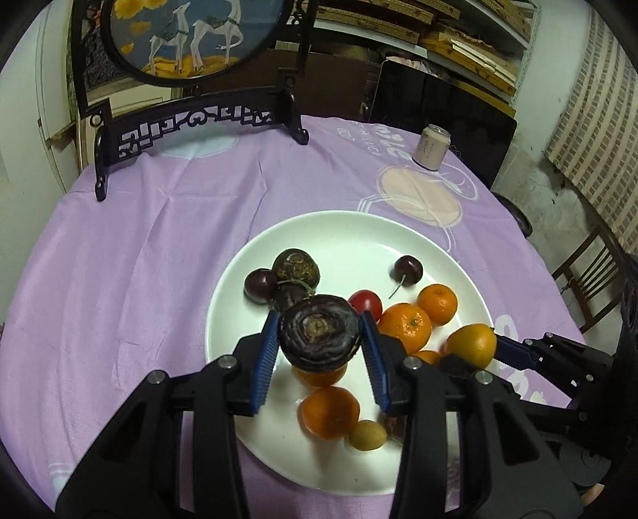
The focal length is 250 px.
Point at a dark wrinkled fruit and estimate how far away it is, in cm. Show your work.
Location: (319, 330)
Edge pixels: (278, 333), (359, 333)
Size in the image = 359 - 278 = 81 px
True size ≈ 3.8 cm
Distance = focal length · true size / size in the image = 250 · 3.8 / 81 = 11.7 cm
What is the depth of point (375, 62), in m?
0.90
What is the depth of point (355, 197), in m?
0.34
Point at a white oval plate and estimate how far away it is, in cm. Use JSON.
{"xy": [355, 249], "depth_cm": 25.2}
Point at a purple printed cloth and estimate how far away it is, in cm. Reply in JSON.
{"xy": [120, 276], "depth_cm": 18.7}
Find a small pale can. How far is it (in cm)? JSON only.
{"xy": [433, 146], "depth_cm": 42.6}
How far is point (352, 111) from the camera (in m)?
1.01
